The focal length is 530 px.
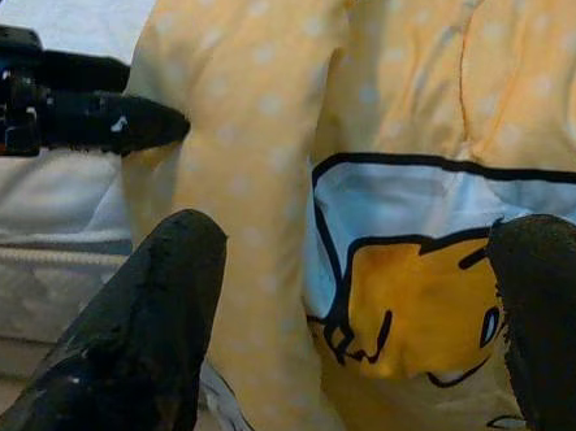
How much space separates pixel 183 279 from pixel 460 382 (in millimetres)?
309

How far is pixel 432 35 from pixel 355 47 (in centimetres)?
4.3

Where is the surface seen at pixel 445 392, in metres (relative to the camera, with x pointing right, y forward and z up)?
(0.106, 0.357, -0.120)

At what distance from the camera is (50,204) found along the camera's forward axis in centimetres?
40.7

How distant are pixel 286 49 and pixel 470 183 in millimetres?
116

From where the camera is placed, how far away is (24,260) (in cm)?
45.8

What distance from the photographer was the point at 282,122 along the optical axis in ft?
0.834

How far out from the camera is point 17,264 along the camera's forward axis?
47.2cm

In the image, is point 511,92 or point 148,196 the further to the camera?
point 148,196

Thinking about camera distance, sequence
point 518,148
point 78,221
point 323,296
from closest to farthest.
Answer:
point 518,148 < point 323,296 < point 78,221

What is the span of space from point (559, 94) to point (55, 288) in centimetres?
44.4

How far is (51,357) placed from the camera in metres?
0.063

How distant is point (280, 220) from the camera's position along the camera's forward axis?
26.7 centimetres

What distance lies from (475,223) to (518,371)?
18.9cm

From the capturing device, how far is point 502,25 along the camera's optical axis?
10.81 inches

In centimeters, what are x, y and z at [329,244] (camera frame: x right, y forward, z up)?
(2.4, 30.8, -1.7)

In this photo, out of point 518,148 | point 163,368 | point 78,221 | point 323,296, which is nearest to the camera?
point 163,368

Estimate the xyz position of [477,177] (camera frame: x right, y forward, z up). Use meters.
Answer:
(0.098, 0.266, 0.020)

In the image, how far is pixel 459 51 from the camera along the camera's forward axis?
27.6cm

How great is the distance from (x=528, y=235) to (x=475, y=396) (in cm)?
31.6

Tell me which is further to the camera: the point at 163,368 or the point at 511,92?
the point at 511,92

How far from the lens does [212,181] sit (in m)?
0.277

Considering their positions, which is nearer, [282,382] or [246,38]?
[246,38]
